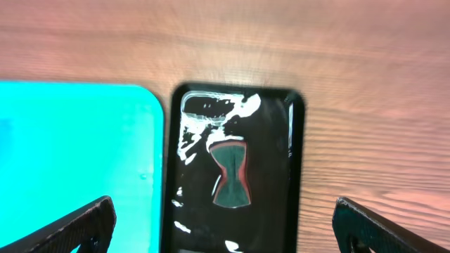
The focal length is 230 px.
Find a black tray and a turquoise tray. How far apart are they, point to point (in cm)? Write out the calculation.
Black tray: pixel (273, 175), depth: about 33.7 cm
Turquoise tray: pixel (70, 154), depth: about 35.0 cm
Difference in the image plane: about 31.2 cm
Depth difference = 35.0 - 33.7 = 1.3 cm
Straight-line distance = sqrt(difference in the image plane^2 + depth difference^2) = sqrt(31.2^2 + 1.3^2) = 31.2 cm
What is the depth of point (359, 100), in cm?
33.8
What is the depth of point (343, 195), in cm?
33.6
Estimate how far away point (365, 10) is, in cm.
34.0
